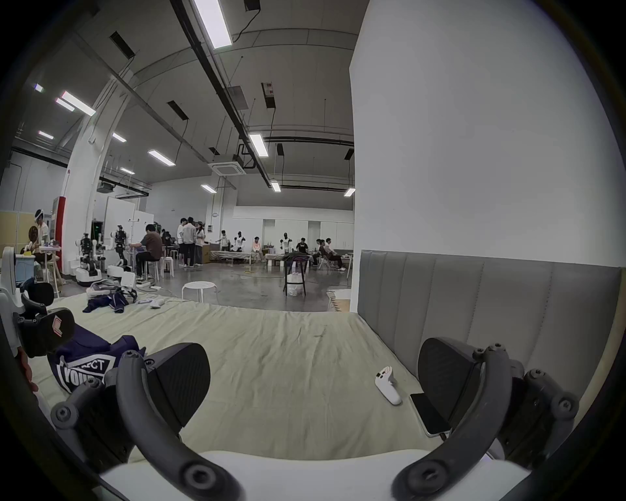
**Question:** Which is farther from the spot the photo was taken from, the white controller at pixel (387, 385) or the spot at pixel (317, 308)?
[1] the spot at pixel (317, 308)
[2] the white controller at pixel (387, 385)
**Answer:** [1] the spot at pixel (317, 308)

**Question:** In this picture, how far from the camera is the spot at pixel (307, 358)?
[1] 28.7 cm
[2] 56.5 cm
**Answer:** [2] 56.5 cm

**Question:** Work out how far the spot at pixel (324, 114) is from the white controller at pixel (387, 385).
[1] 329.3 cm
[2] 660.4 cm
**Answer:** [2] 660.4 cm

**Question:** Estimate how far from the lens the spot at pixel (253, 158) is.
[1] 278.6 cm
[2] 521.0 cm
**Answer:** [2] 521.0 cm

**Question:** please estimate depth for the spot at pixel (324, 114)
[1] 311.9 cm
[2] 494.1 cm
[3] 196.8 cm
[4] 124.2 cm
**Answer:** [2] 494.1 cm

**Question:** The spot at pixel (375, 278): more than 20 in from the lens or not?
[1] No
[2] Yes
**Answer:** [2] Yes

